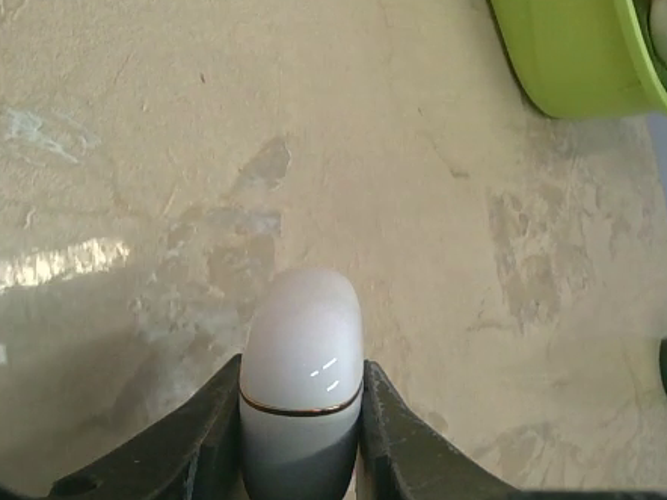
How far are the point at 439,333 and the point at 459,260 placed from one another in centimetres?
4.3

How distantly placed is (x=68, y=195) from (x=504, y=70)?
0.295 m

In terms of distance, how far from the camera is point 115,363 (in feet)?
0.513

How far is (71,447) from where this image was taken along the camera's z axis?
144 millimetres

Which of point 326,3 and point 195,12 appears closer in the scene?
point 195,12

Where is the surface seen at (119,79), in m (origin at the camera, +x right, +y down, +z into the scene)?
(-0.062, -0.050, 0.173)

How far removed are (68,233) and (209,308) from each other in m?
0.047

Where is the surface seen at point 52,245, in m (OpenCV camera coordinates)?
(-0.072, -0.001, 0.150)

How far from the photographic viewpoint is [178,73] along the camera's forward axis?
0.189 meters

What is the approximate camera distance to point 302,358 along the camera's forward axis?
0.101 metres

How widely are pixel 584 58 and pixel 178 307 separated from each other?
0.905 feet

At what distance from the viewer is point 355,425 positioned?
0.106 metres

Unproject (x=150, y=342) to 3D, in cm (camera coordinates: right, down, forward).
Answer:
(-5.2, 2.6, 16.5)

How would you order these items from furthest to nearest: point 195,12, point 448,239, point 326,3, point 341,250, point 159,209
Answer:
1. point 448,239
2. point 326,3
3. point 341,250
4. point 195,12
5. point 159,209

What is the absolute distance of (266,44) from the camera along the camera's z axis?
8.69 inches

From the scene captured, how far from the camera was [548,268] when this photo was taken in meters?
0.370

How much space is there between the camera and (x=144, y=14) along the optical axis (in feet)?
0.602

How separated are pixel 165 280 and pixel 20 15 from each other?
0.079m

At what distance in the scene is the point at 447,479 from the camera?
2.89 inches

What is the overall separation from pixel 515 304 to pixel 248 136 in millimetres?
193

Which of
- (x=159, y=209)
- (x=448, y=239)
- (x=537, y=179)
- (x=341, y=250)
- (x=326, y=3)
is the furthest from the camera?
(x=537, y=179)

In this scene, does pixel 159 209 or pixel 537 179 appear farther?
pixel 537 179
